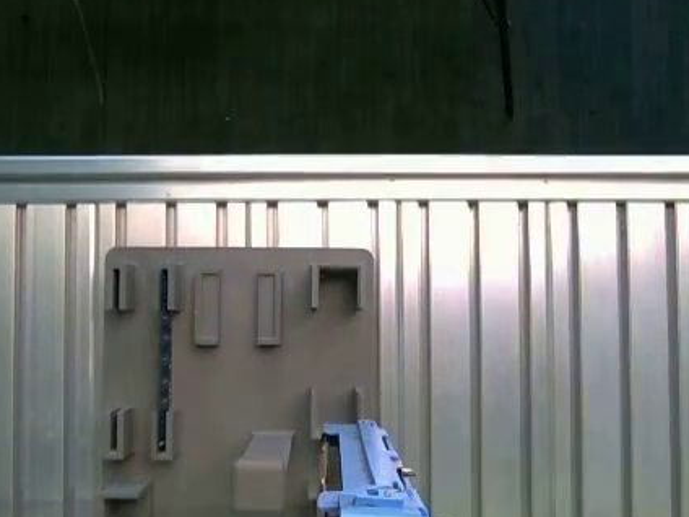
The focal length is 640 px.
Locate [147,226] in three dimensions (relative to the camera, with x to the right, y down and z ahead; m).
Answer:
(-0.155, -0.025, 0.504)

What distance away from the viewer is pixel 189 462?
1.569 ft

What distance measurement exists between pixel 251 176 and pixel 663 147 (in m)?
1.16

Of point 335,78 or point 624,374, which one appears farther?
point 335,78

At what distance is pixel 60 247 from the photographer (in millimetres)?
499

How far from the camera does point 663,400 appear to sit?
508mm

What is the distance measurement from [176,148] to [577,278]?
39.79 inches

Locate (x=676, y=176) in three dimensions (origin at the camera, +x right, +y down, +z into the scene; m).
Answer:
(0.268, -0.066, 0.527)

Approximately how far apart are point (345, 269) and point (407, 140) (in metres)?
0.93

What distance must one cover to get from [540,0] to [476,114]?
286mm

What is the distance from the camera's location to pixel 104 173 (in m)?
0.51

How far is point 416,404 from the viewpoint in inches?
19.69

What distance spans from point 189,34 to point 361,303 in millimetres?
1075

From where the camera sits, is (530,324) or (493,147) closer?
(530,324)

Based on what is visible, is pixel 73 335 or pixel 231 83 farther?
pixel 231 83

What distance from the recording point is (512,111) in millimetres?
1374

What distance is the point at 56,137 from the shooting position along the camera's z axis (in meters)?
1.33

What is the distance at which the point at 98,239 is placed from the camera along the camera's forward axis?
1.647 feet

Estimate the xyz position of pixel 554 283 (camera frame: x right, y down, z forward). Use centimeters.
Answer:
(16.7, 2.0, 51.4)

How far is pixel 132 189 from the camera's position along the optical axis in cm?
50.6

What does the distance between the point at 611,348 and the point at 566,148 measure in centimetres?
94.8
